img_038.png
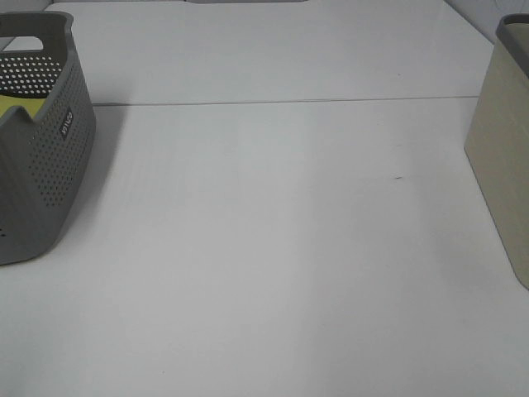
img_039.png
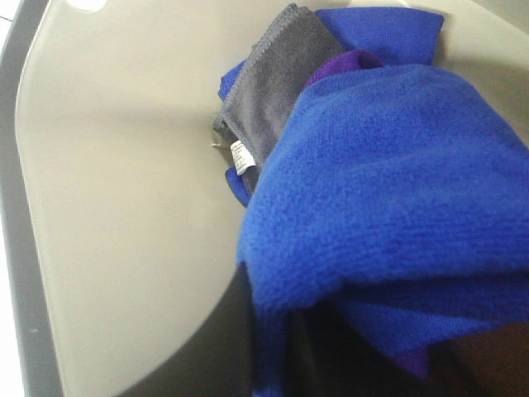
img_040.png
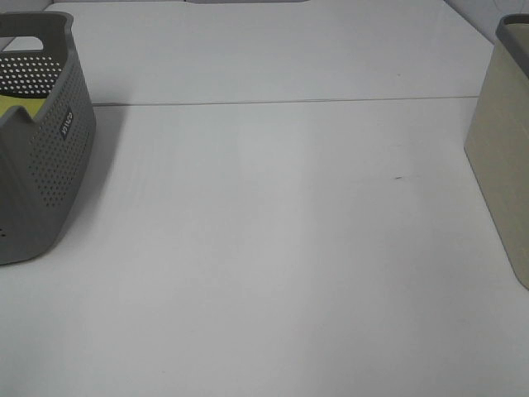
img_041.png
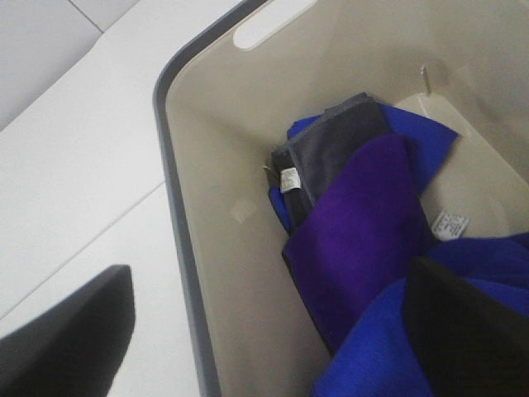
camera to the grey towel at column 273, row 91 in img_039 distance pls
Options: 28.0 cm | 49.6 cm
28.0 cm
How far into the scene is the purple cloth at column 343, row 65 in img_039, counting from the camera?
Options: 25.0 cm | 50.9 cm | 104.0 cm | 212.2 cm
25.0 cm
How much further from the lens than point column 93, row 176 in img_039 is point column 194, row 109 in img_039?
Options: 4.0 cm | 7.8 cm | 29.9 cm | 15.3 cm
7.8 cm
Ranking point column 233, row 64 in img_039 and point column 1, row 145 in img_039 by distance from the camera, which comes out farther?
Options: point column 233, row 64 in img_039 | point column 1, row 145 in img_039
point column 233, row 64 in img_039
